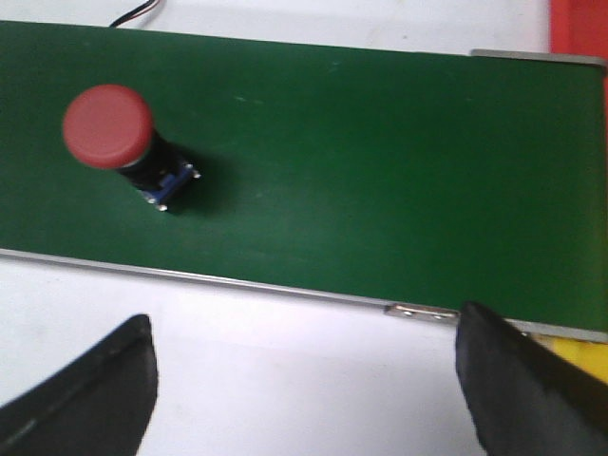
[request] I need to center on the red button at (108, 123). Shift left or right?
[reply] left
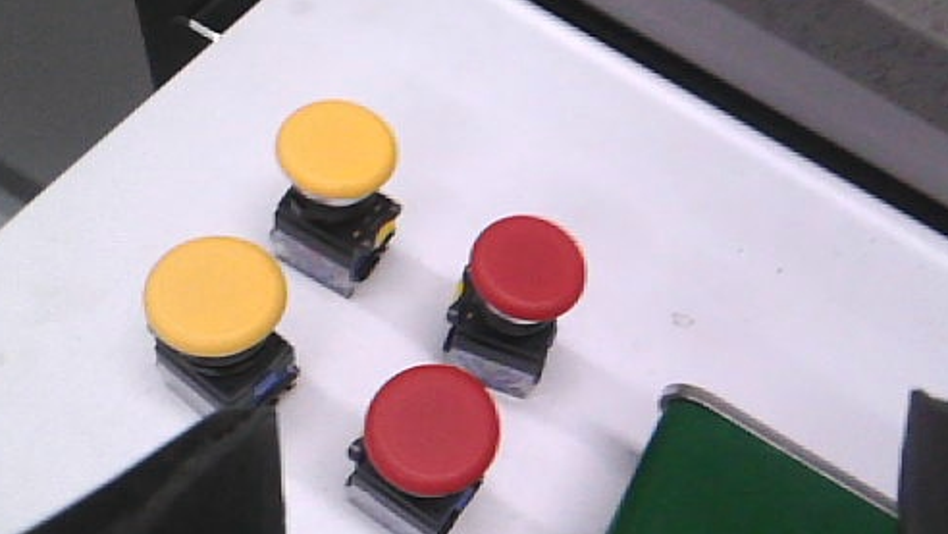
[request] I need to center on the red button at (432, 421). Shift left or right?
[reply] left
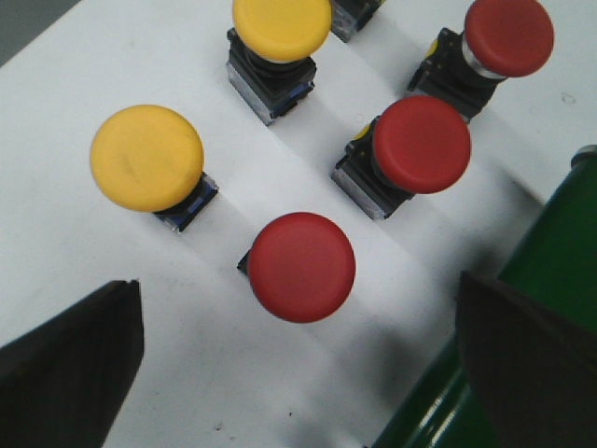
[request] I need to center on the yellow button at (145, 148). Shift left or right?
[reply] left
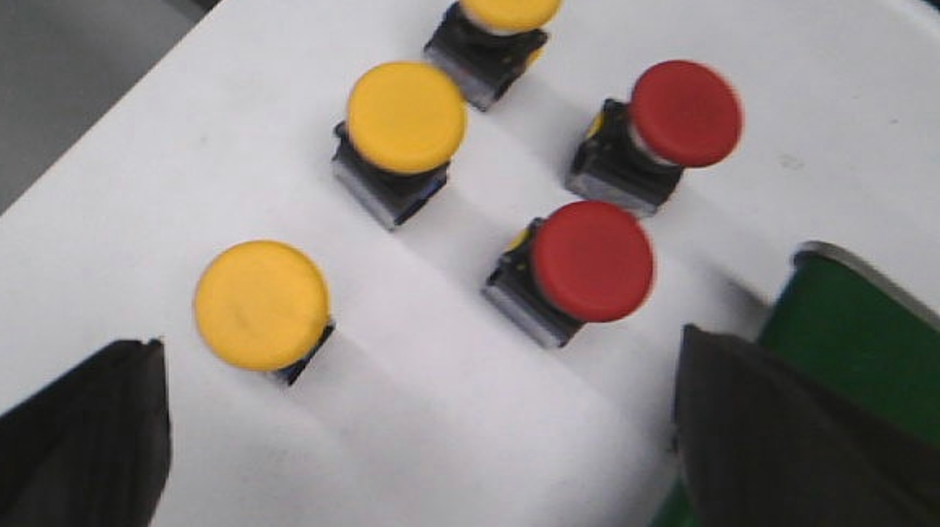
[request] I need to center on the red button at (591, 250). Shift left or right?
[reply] right
